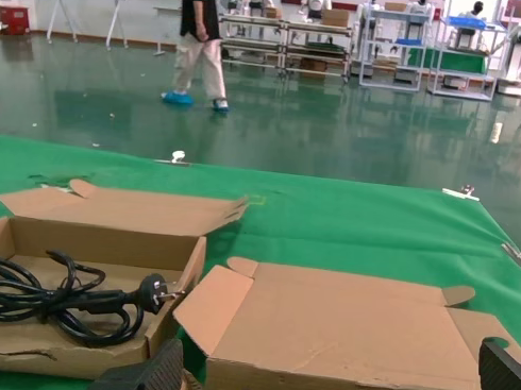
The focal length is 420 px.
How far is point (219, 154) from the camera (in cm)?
341.8
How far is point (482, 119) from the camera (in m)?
5.439
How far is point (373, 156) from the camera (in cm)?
375.4
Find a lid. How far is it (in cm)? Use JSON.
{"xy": [120, 208], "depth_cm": 62.8}
